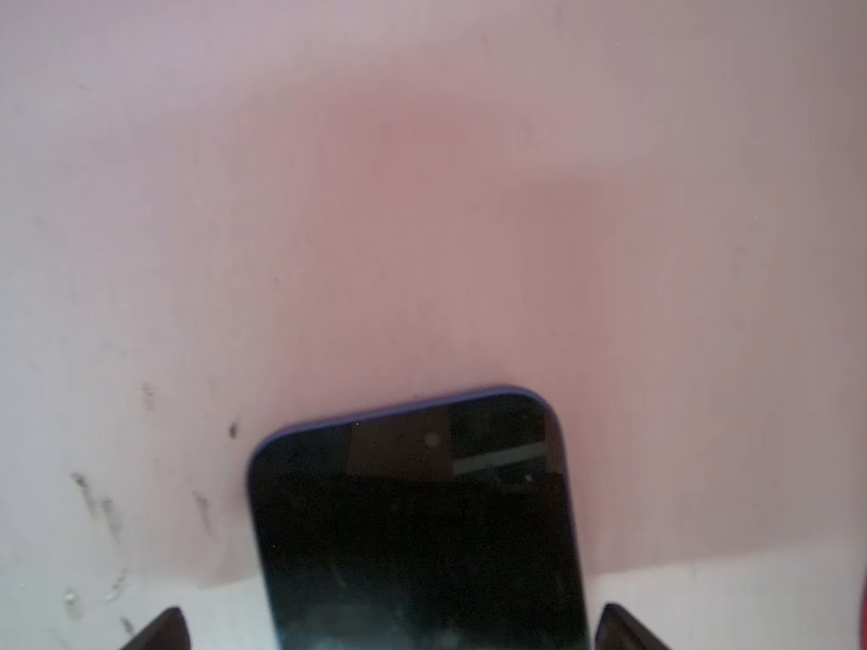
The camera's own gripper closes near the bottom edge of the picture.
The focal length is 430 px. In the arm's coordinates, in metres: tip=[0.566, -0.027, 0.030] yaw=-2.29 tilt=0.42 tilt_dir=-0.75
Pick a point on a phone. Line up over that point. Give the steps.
Phone: at (411, 509)
Going straight down, the gripper lands at: (398, 600)
Gap right in the picture ≈ 0.003 m
Gap up in the picture ≈ 0.021 m
Picture right, in the arm's axes = (cos(yaw), sin(yaw)) = (cos(-2.29), sin(-2.29)) = (-0.659, -0.752)
Picture up, in the arm's axes = (-sin(yaw), cos(yaw)) = (0.752, -0.659)
Move = gap right * picture right + gap up * picture up = 0.003 * (-0.659, -0.752) + 0.021 * (0.752, -0.659) = (0.014, -0.016) m
Goal = tip + move = (0.566, -0.027) + (0.014, -0.016) = (0.580, -0.043) m
Distance to move = sqrt(0.014^2 + (-0.016)^2) = 0.021 m
Lined up before the move (within 0.02 m)? 0.021 >= 0.02, so no
